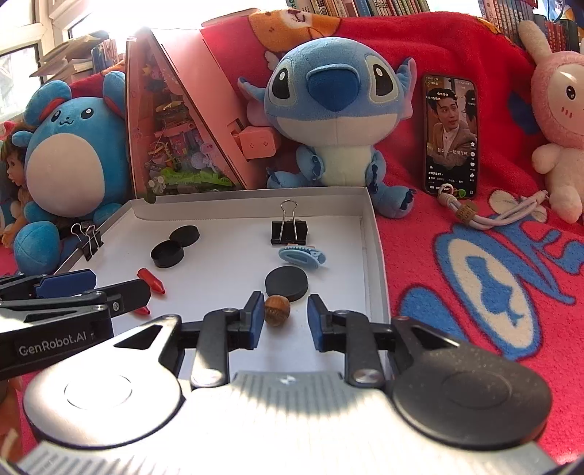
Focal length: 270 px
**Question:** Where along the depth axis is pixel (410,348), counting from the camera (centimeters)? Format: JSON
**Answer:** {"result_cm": 6.6}

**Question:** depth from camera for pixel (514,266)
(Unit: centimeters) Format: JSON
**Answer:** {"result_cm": 18.3}

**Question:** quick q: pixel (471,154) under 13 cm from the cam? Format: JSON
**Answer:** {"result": false}

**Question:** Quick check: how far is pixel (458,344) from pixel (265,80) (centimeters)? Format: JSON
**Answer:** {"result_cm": 35.7}

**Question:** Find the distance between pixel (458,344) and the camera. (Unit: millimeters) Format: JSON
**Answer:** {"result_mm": 63}

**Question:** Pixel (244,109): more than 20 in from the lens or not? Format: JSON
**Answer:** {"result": false}

